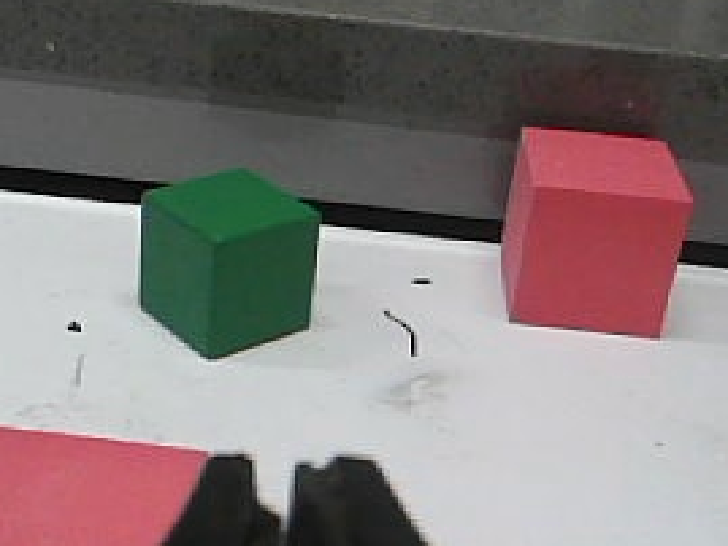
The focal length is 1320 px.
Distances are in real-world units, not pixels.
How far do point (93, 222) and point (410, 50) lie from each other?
15.3 cm

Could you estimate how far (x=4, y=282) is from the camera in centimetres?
50.8

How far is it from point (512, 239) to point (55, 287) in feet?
0.600

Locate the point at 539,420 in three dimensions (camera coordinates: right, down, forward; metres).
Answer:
(0.061, 0.051, 0.465)

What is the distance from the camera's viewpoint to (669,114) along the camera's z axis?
0.558m

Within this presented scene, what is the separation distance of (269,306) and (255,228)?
0.034 metres

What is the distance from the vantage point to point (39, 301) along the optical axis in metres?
0.499

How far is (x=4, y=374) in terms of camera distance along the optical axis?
45.2cm

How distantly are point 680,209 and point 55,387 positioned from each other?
0.775 ft

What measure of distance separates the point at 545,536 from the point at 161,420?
0.426ft

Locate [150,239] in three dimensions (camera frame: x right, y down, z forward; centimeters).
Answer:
(-7.9, -1.2, 48.3)

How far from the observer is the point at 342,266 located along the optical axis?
1.813 ft

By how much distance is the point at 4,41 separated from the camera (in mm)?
554

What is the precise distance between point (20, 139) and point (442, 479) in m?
0.262

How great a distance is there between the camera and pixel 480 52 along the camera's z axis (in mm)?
548

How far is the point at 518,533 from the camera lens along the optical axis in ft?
1.336

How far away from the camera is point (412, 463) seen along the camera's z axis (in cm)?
43.4

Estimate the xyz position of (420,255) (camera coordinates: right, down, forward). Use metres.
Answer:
(0.024, -0.008, 0.568)
